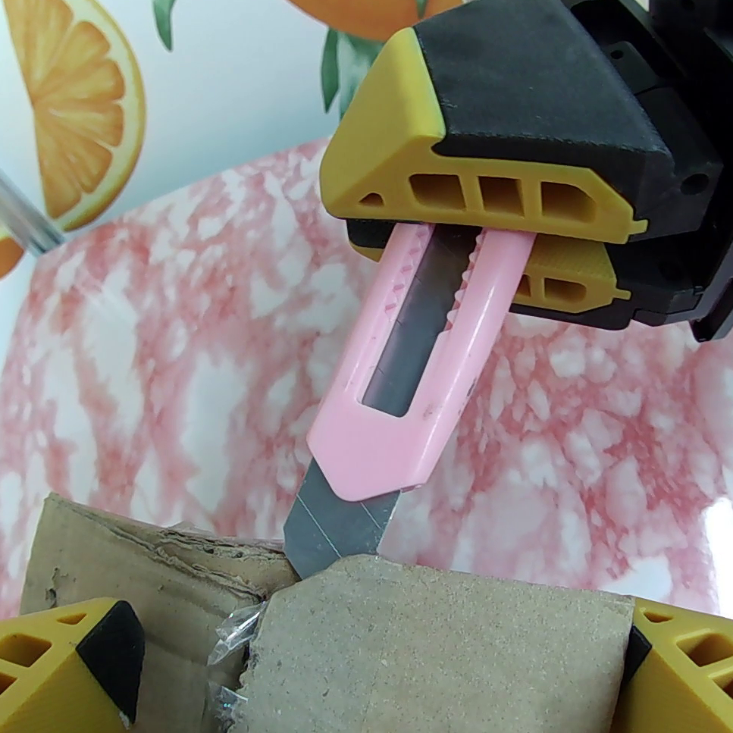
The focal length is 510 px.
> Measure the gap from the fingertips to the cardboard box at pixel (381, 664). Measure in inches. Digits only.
1
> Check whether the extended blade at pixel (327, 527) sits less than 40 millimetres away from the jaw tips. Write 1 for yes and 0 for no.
1
